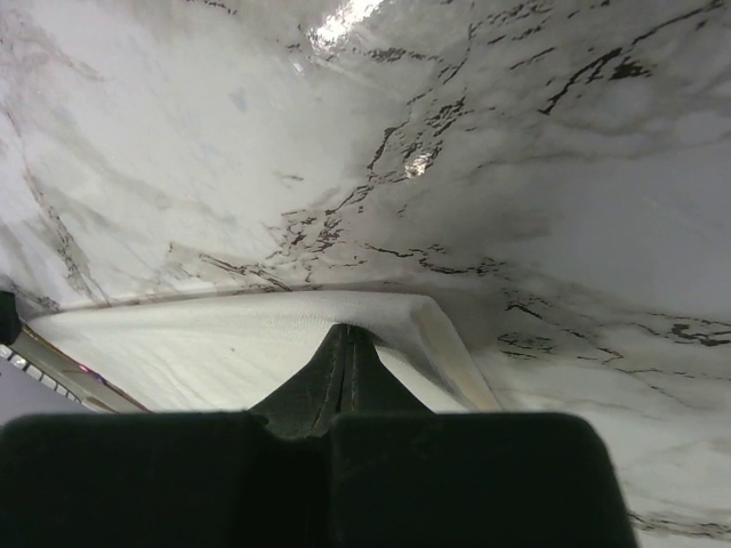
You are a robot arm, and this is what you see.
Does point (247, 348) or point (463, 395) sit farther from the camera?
That would be point (247, 348).
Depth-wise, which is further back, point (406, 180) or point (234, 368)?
Point (234, 368), by depth.
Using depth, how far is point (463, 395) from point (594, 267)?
approx 7.2 centimetres
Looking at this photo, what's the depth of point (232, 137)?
10.8 centimetres, roughly.
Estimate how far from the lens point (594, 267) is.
It's 8.8 centimetres away.
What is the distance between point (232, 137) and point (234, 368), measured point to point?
~16.5 centimetres
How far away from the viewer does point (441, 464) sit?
3.2 centimetres from the camera.
